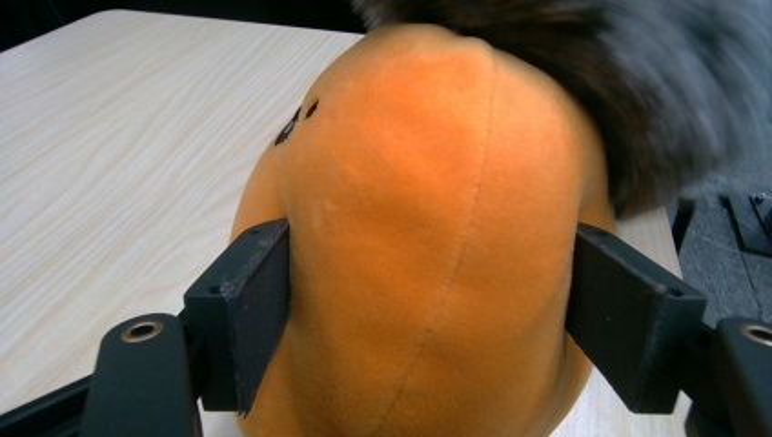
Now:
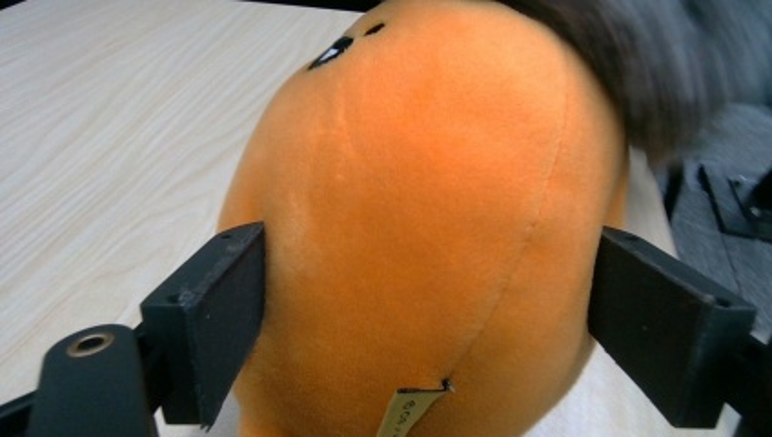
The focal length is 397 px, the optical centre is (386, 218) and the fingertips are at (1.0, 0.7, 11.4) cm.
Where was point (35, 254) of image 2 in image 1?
[88, 268]
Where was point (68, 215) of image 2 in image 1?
[116, 233]
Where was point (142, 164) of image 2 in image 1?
[181, 185]
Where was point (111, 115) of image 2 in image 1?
[152, 137]
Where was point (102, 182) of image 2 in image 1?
[146, 202]
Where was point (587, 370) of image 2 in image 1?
[588, 388]
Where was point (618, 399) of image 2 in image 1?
[623, 423]
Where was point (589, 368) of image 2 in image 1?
[590, 387]
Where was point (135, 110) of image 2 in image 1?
[174, 132]
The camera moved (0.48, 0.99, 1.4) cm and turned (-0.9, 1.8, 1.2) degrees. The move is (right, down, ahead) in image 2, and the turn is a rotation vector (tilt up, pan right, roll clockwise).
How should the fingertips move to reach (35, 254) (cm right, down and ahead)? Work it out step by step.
In image 1: (88, 268)
Lens distortion: small
With the camera's turn undone = (88, 268) rotated by (0.9, -1.8, -1.2) degrees = (70, 269)
Parallax in x = 70 - 35 = 35 px
Pixels from centre = 70 - 386 = -316 px
Depth = (focal length * move right - pixels from centre * move ahead) / parallax = (397 * 0.48 - (-316) * 1.4) / 35 = (190.56 - (-442.4)) / 35 = 632.96 / 35 = 18.1 cm
Right of the camera: about -16.2 cm
Down from the camera: about 1.6 cm
From the fingertips = (right, down, depth) - fingertips = (-16.2, 1.6, 18.1) - (1.0, 0.7, 11.4) = (-17.2, 0.9, 6.7) cm
Between the fingers? no
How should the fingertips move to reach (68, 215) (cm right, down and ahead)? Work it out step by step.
In image 1: (116, 233)
Lens distortion: small
With the camera's turn undone = (116, 233) rotated by (0.9, -1.8, -1.2) degrees = (98, 233)
Parallax in x = 98 - 68 = 30 px
Pixels from centre = 98 - 386 = -288 px
Depth = (focal length * move right - pixels from centre * move ahead) / parallax = (397 * 0.48 - (-288) * 1.4) / 30 = (190.56 - (-403.2)) / 30 = 593.76 / 30 = 19.8 cm
Right of the camera: about -16.1 cm
Down from the camera: about -0.2 cm
From the fingertips = (right, down, depth) - fingertips = (-16.1, -0.2, 19.8) - (1.0, 0.7, 11.4) = (-17.1, -0.9, 8.4) cm
Between the fingers? no
